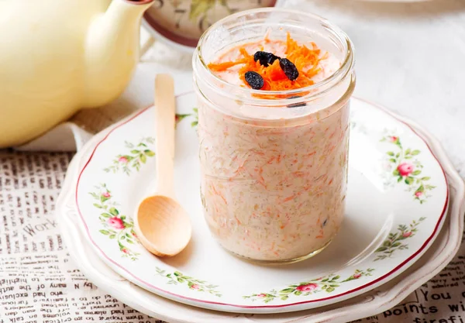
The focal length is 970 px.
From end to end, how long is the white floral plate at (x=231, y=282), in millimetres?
about 201 millimetres

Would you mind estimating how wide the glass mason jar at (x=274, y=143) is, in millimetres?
about 75 millimetres

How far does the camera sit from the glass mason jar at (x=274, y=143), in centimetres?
about 47.6 centimetres

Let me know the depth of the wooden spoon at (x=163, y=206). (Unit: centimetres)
about 54.9 centimetres

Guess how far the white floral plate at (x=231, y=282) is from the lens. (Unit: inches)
about 20.2 inches

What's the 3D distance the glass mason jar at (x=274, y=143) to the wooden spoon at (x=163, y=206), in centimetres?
about 10.0 centimetres

